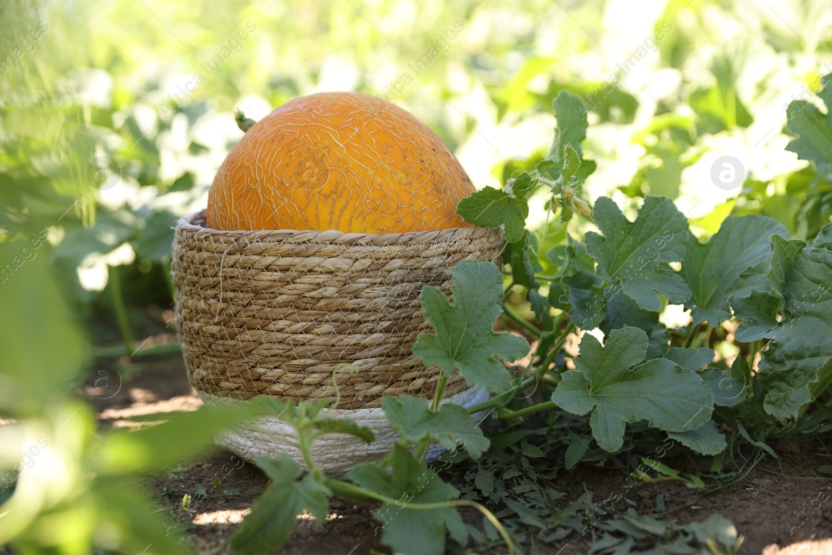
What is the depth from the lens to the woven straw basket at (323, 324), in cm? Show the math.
Edges: (171, 254), (499, 254)
Actual size across the view ≈ 22.8 cm
Size in the image = 499 − 171 = 328 px
Focal length ≈ 1320 px
Distance = focal length × actual size / size in the image = 1320 × 22.8 / 328 = 91.8 cm
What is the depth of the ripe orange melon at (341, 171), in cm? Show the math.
Edges: (213, 183), (475, 190)
Actual size across the view ≈ 18.7 cm
Size in the image = √((475 − 213)² + (190 − 183)²) = 262 px
Distance = focal length × actual size / size in the image = 1320 × 18.7 / 262 = 94.2 cm
